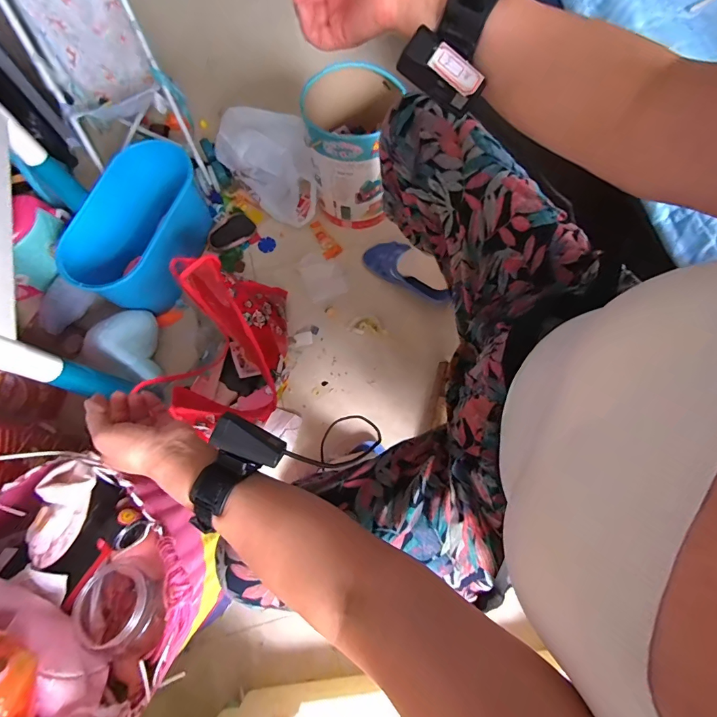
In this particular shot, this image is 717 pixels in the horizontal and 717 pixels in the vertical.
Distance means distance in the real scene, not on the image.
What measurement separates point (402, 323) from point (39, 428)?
77.0cm

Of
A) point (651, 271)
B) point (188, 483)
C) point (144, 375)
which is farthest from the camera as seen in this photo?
point (144, 375)

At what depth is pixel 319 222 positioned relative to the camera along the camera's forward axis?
1041 mm

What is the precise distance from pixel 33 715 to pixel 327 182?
97.8 cm

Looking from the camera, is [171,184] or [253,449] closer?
[253,449]

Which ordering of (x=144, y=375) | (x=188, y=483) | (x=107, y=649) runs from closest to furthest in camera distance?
(x=188, y=483)
(x=107, y=649)
(x=144, y=375)

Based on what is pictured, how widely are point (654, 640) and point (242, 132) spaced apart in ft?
3.687

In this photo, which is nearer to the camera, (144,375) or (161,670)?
(161,670)

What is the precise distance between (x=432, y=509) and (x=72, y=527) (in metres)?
0.450

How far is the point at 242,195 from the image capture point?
1.056m

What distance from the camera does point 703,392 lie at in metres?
0.195

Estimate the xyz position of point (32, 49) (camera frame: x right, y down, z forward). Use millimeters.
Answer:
(-733, -693, 859)

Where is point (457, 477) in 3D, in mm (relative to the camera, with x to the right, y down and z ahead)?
(114, 137, 440)

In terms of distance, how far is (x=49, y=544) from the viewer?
0.472 metres

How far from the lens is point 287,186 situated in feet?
3.340

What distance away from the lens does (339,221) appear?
104.2 centimetres

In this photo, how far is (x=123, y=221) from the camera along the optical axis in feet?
3.129

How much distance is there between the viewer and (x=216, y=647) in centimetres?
73.3

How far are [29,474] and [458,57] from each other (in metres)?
0.702

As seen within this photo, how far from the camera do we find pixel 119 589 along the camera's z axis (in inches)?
21.01

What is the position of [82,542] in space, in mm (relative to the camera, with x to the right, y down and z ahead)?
(-353, 235, 489)

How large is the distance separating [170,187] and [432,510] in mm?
996

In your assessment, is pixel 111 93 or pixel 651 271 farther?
pixel 111 93
